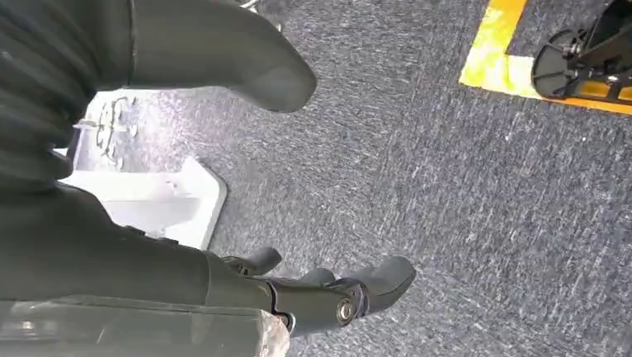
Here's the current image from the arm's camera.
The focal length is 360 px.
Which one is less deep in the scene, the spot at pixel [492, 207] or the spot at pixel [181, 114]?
spot at pixel [492, 207]

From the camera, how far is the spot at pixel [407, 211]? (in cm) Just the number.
72.1

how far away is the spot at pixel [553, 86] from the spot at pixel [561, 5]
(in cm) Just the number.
14.5

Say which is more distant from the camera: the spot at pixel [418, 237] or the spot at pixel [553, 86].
spot at pixel [418, 237]

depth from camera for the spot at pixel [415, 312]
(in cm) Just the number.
67.8

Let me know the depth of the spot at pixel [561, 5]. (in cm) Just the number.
57.8

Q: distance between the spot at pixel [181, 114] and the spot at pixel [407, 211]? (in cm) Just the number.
110.9

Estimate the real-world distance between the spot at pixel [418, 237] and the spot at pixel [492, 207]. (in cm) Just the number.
14.9

